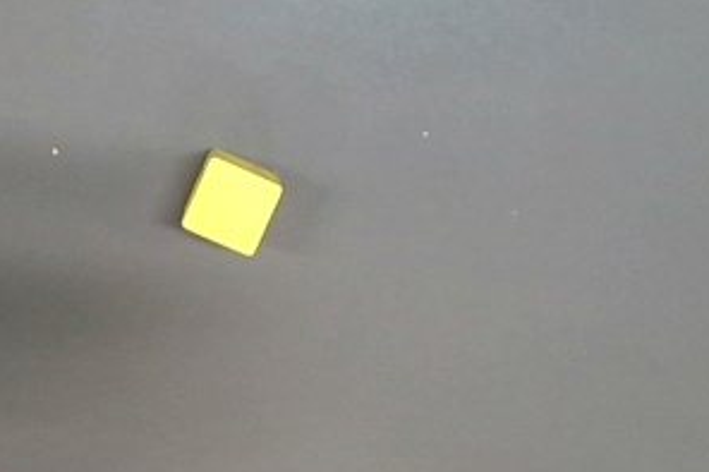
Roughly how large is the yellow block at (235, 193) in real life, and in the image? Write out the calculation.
True size ≈ 5.2 cm
Edges: (216, 240), (249, 163)
Size in pixels = √((249 − 216)² + (240 − 163)²) = 84 px
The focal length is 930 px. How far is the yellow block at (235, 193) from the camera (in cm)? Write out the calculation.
Depth = focal length × true size ÷ size in pixels = 930 × 5.2 ÷ 84 = 57.6 cm
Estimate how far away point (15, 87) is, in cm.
61.0
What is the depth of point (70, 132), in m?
0.615
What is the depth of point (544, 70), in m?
0.604
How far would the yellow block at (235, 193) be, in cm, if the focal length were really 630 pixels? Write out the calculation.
Depth = focal length × true size ÷ size in pixels = 630 × 5.2 ÷ 84 = 39.0 cm
